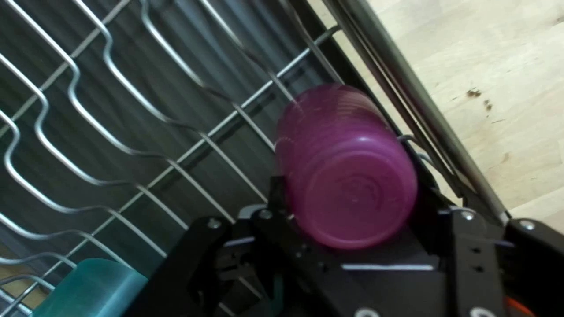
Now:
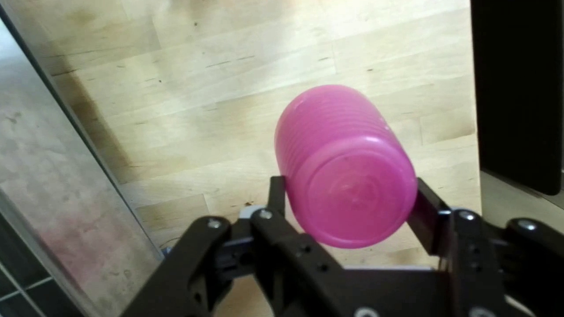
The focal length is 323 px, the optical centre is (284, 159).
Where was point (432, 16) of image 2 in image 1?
out of view
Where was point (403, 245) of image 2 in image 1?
out of view
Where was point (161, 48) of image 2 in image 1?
out of view
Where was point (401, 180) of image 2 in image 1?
moved
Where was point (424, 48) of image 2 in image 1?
out of view
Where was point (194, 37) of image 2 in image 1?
out of view
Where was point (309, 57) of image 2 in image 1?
out of view
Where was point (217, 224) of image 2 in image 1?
on the gripper
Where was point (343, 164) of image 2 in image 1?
moved
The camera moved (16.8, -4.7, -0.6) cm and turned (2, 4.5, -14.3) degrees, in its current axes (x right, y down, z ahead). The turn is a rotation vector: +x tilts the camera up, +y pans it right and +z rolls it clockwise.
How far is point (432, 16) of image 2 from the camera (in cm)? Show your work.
In image 1: out of view, so can't triangulate
Depth ≈ 23.1 cm
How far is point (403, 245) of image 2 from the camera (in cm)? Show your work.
In image 1: out of view, so can't triangulate
Depth ≈ 29.3 cm
